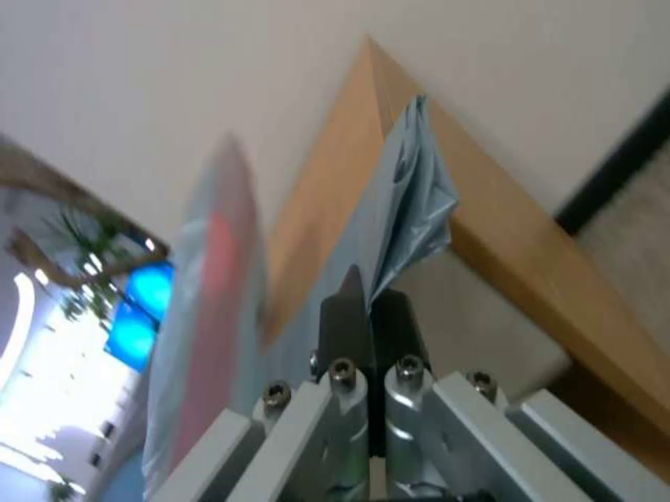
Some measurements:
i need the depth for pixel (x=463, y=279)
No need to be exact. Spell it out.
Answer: Nine inches
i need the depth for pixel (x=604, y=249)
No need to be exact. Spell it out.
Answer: Twenty-one inches
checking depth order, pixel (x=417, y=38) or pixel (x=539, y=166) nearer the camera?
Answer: Pixel (x=417, y=38)
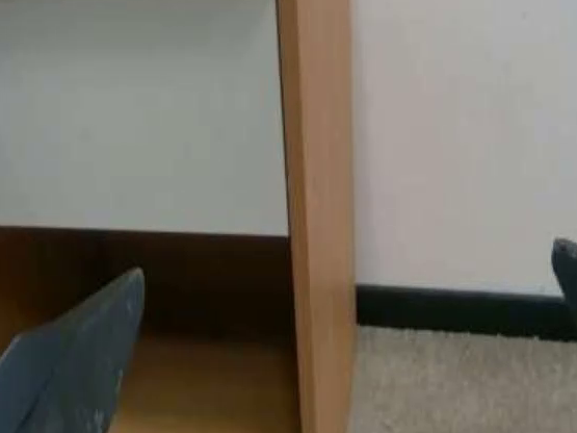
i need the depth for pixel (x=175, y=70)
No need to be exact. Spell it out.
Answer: Fourteen inches
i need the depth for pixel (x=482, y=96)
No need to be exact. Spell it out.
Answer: Twenty-six inches
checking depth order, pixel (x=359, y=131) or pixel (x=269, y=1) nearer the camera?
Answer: Pixel (x=269, y=1)
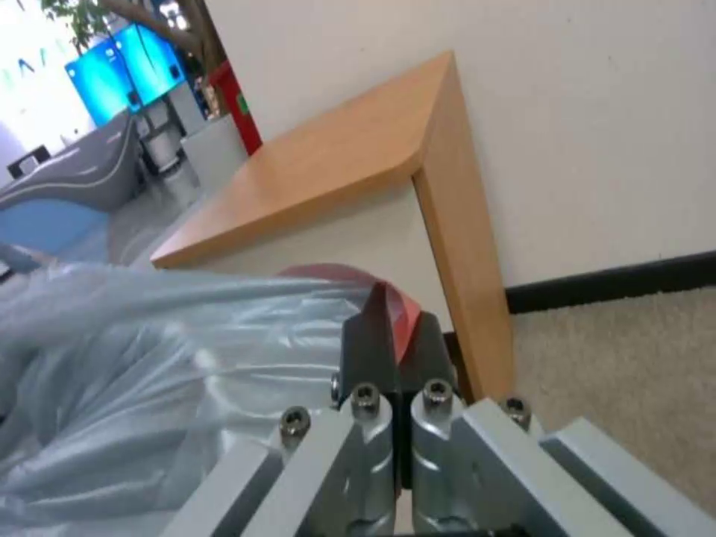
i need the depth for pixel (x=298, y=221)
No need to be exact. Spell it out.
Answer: Fifteen inches
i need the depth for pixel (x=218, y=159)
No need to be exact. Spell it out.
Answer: Forty-four inches
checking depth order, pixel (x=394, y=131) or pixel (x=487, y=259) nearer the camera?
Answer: Pixel (x=394, y=131)
